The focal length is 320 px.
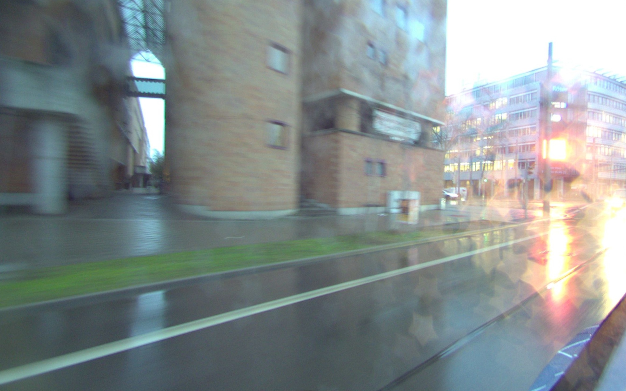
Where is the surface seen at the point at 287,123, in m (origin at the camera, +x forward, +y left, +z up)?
(14.98, 0.98, 3.04)

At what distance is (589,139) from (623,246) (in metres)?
71.5

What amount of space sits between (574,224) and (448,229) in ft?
27.0

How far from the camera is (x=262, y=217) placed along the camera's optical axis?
14.1 metres

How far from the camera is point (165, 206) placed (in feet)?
50.9

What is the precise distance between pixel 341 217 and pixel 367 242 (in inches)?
299

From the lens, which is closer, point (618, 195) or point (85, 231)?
point (85, 231)

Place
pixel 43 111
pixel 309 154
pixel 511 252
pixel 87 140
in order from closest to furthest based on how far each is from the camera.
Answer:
pixel 511 252 < pixel 43 111 < pixel 87 140 < pixel 309 154

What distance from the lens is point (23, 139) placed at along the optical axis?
43.0ft

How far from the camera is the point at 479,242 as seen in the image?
401 inches

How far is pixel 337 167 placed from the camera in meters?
17.5

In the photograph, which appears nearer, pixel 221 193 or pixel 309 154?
pixel 221 193

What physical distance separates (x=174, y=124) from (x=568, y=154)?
72.2 meters

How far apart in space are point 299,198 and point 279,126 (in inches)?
186

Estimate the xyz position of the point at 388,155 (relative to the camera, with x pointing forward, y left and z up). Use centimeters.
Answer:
(2015, -497, 218)

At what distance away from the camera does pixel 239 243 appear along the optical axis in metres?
8.48

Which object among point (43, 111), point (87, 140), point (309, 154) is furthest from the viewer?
point (309, 154)

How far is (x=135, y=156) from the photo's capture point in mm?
70085

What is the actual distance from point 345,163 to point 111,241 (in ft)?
39.5

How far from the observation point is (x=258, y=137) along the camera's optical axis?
546 inches

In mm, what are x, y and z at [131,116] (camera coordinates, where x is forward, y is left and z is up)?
(58301, 31913, 13082)

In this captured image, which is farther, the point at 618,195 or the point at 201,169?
the point at 618,195

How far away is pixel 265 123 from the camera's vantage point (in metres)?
14.1
